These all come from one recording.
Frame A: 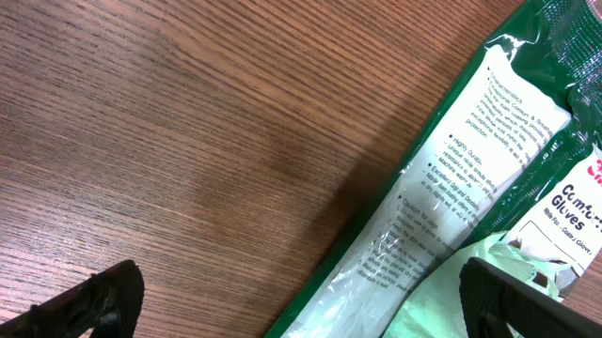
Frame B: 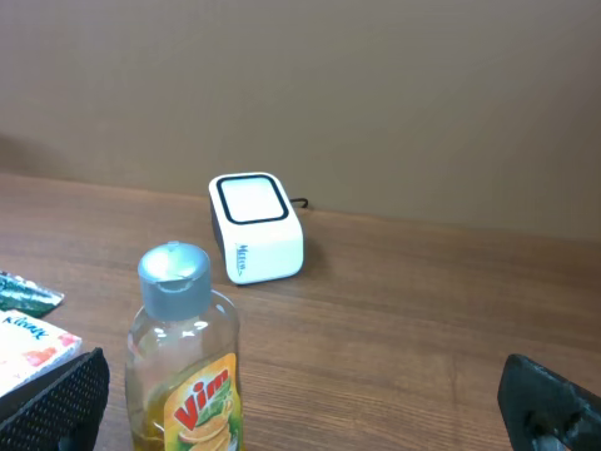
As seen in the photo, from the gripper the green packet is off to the left.
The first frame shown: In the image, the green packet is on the right.
